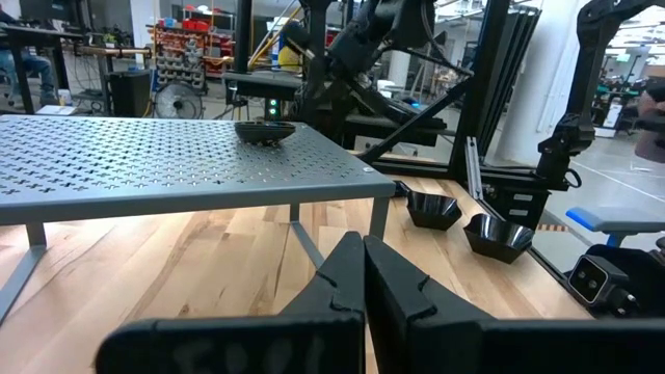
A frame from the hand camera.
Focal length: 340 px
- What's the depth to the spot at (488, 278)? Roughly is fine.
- 434 mm
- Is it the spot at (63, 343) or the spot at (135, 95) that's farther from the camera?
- the spot at (135, 95)
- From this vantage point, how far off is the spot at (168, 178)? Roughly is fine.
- 233 mm
